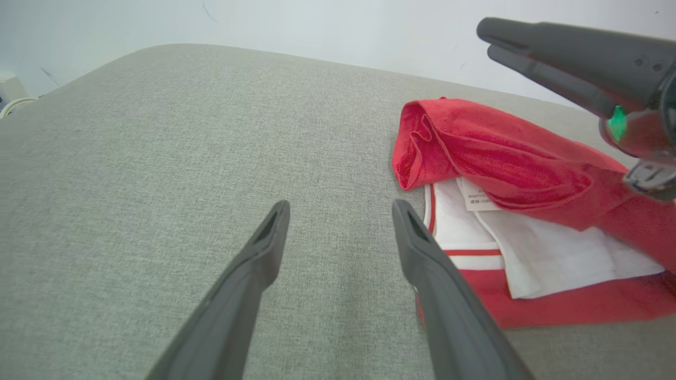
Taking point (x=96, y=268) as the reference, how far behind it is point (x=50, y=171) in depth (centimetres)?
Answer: Looks like 3.1 centimeters.
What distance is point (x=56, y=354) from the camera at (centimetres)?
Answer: The depth is 11.3 centimeters.
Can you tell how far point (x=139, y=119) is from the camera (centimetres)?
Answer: Looks like 21.3 centimeters.
